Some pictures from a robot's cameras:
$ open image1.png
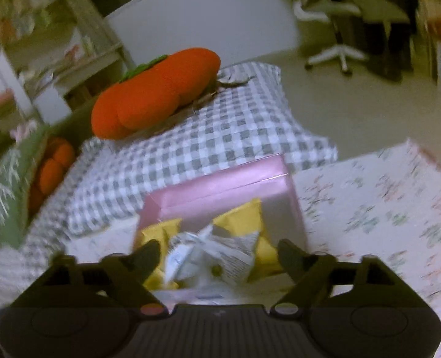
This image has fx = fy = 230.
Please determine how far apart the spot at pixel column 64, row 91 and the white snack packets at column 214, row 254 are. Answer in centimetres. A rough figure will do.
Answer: 139 cm
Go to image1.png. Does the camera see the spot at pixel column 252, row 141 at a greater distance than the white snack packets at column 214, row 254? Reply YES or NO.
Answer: YES
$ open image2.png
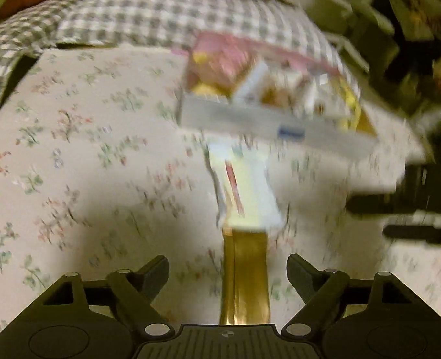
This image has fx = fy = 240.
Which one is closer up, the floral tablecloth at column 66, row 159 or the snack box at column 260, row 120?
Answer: the floral tablecloth
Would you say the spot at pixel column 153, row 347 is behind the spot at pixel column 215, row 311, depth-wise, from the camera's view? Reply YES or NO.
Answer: NO
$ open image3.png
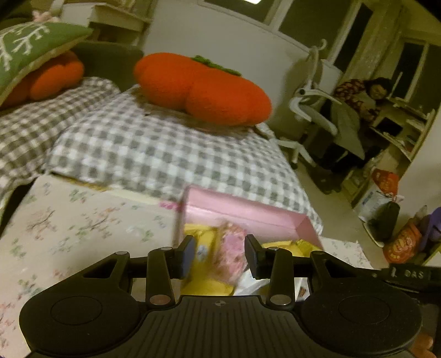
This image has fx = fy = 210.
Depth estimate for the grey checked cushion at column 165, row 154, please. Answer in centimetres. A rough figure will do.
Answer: 33 cm
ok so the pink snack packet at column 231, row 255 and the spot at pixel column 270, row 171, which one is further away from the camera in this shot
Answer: the spot at pixel column 270, row 171
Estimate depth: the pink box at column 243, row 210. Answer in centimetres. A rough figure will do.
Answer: 37 cm
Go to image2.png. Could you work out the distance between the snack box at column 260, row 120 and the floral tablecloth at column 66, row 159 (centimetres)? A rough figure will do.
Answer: 20 cm
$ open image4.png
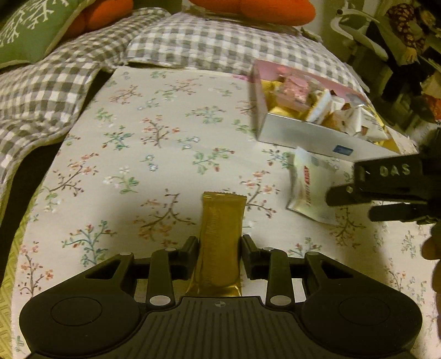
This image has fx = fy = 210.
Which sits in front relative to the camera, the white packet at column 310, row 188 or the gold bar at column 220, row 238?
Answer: the gold bar
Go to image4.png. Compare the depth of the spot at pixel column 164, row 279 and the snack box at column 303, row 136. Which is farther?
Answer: the snack box at column 303, row 136
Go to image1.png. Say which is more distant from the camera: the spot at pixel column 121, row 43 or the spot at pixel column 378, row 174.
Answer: the spot at pixel column 121, row 43
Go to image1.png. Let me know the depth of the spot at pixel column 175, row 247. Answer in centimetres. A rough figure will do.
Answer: 27 cm
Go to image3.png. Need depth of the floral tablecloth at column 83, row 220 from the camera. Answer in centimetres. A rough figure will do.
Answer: 24 cm
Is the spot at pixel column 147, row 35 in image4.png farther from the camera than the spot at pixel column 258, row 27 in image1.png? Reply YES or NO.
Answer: NO
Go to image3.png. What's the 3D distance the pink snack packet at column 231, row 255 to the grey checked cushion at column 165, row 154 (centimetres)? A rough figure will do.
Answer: 20 cm
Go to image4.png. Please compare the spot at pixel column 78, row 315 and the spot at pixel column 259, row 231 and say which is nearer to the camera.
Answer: the spot at pixel column 78, row 315
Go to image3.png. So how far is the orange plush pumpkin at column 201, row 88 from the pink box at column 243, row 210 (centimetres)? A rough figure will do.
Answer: 25 cm
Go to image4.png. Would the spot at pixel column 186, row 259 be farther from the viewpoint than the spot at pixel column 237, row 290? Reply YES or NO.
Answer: NO
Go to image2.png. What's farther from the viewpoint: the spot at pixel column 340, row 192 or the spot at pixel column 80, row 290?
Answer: the spot at pixel column 340, row 192
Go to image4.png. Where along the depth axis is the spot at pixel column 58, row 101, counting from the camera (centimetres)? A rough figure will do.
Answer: 20 cm
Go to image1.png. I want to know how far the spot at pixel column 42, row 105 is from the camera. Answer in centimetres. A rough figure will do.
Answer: 103 cm
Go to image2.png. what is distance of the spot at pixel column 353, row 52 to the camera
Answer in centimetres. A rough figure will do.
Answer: 141 cm
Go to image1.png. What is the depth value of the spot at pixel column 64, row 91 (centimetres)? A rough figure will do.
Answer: 106 cm
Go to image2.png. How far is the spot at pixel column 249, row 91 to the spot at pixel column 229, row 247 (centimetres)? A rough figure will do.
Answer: 15 cm
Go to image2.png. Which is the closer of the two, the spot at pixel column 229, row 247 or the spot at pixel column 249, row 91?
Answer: the spot at pixel column 229, row 247
